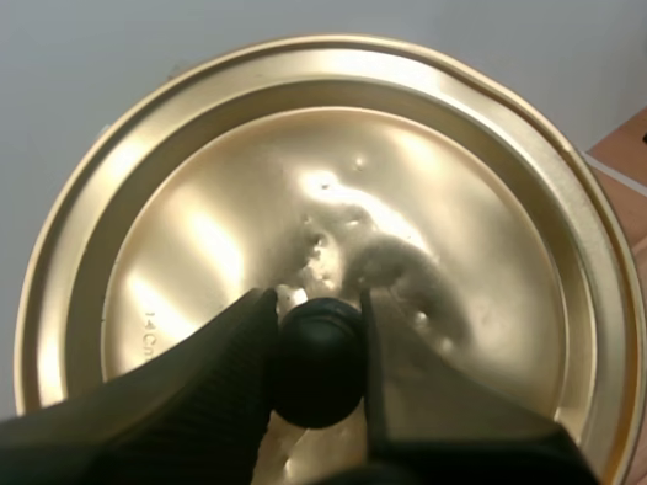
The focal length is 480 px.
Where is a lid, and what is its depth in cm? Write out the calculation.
Position in the image: (314, 165)
Opposite edges: (54, 207), (636, 276)
Span in pixels = √((636 - 54)² + (276 - 207)²) = 586 px
Real span ≈ 16.2 cm
Depth = focal length · real span / span in pixels = 480 · 16.2 / 586 = 13.3 cm
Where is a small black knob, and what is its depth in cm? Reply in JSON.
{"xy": [316, 379], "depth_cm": 11.1}
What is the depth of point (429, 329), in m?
0.14
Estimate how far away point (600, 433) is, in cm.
12.7
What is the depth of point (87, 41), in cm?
28.9
